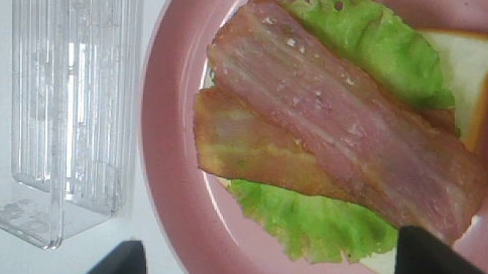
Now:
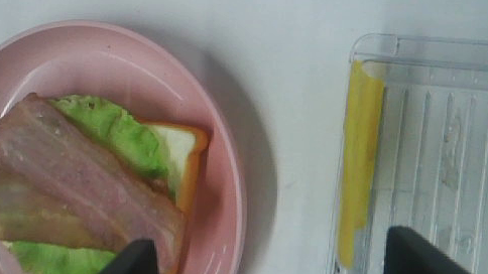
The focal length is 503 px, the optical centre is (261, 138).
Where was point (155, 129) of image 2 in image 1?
[433, 38]
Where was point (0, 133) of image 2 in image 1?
[219, 46]
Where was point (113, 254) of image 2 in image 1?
[363, 209]
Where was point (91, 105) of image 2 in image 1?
[337, 5]
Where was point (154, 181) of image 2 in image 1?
[431, 113]
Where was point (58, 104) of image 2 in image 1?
[293, 5]
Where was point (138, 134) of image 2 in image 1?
[407, 45]
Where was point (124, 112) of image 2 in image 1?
[388, 12]
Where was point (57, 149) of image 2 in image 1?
[291, 66]
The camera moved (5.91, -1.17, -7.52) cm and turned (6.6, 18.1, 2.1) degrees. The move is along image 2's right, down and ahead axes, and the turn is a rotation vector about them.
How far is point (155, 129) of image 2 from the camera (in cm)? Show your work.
In image 1: (433, 38)
Lens distortion: small
Without the rotation = (433, 38) rotated by (-6.6, -18.1, -2.1) degrees = (264, 98)
Disparity in x = 264 - 155 = 109 px
Pixels from centre = 264 - 261 = 3 px
Depth = (focal length * move right - pixels from centre * move ahead) / disparity = (503 * 5.91 - 3 * (-7.52)) / 109 = (2972.73 - (-22.56)) / 109 = 2995.29 / 109 = 27.5 cm
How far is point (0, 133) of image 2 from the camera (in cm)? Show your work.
In image 1: (219, 46)
Lens distortion: small
Without the rotation = (219, 46) rotated by (-6.6, -18.1, -2.1) degrees = (48, 105)
Disparity in x = 48 - 0 = 48 px
Pixels from centre = 48 - 261 = -213 px
Depth = (focal length * move right - pixels from centre * move ahead) / disparity = (503 * 5.91 - (-213) * (-7.52)) / 48 = (2972.73 - 1601.76) / 48 = 1370.97 / 48 = 28.6 cm
